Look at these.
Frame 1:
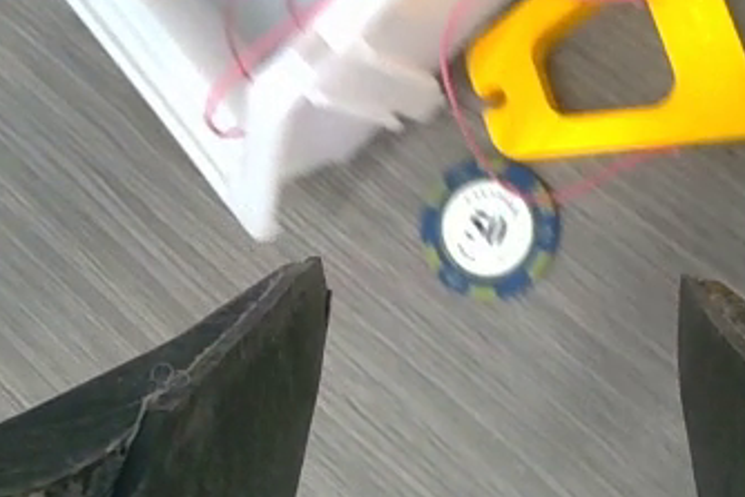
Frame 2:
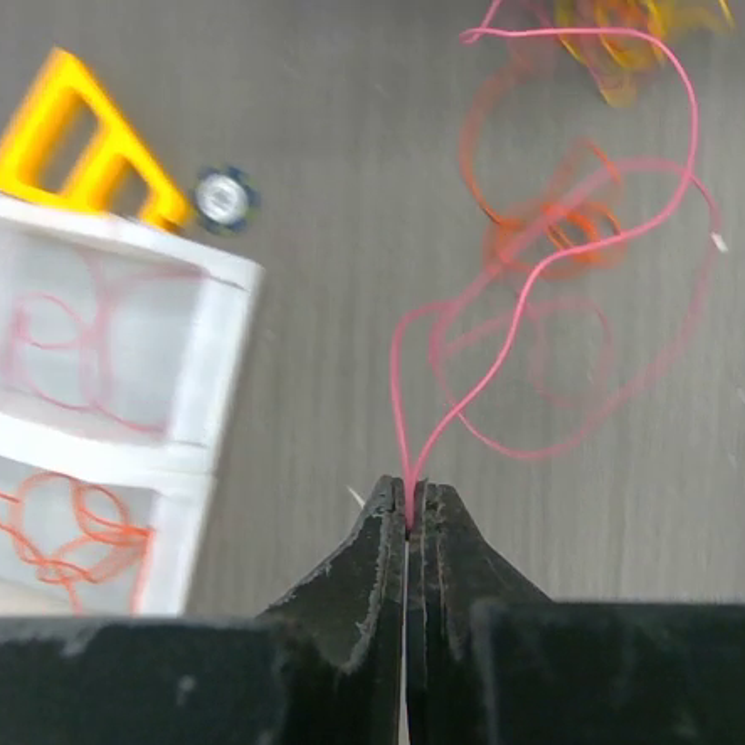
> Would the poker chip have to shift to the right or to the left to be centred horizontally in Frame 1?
left
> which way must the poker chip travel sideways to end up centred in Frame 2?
right
